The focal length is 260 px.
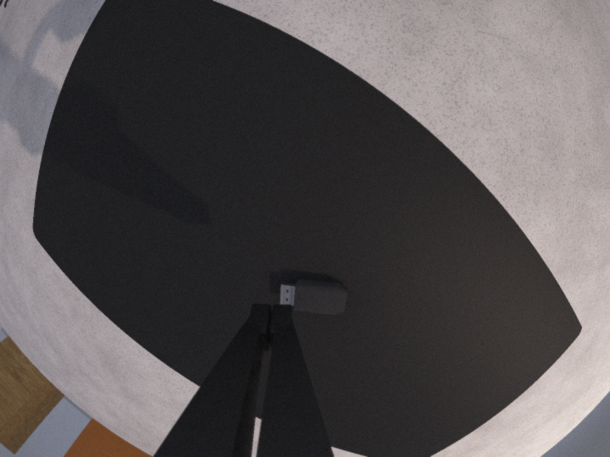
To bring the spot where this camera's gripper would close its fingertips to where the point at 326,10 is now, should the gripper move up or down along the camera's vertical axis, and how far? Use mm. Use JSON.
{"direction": "up", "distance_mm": 162}

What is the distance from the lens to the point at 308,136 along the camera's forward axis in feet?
0.446

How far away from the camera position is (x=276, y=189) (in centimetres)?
14.6

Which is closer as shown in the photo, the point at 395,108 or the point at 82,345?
the point at 395,108

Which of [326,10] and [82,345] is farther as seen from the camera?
[82,345]

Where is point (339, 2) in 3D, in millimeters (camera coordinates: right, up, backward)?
(20, 129, -111)

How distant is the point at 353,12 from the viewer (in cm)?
11.2

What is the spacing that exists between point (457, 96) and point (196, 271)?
0.649ft

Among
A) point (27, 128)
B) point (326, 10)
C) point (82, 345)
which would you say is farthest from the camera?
point (82, 345)

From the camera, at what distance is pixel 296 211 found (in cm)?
14.8

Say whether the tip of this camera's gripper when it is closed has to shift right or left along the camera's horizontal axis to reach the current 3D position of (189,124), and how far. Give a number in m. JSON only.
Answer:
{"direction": "left", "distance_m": 0.055}

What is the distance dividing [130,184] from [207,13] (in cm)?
12.5

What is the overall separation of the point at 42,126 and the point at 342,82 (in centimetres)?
26.9

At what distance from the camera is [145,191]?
154 mm

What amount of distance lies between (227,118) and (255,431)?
0.293 meters

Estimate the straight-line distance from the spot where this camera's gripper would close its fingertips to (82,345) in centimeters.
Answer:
30.2

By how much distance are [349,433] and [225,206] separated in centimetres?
24.8

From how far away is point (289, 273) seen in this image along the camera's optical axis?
160mm

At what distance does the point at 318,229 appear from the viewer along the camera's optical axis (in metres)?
0.150

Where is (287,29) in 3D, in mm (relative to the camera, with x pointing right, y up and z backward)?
(-10, 112, -119)

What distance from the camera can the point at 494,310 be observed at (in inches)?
6.12

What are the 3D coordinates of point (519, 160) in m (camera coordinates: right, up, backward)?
(0.137, 0.043, -0.125)

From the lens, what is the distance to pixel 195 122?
138mm

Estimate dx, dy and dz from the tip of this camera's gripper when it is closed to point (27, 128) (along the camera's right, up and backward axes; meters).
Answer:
(-0.273, 0.142, -0.035)

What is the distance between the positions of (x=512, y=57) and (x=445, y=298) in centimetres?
16.9

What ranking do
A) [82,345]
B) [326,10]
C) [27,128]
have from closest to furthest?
[326,10], [27,128], [82,345]
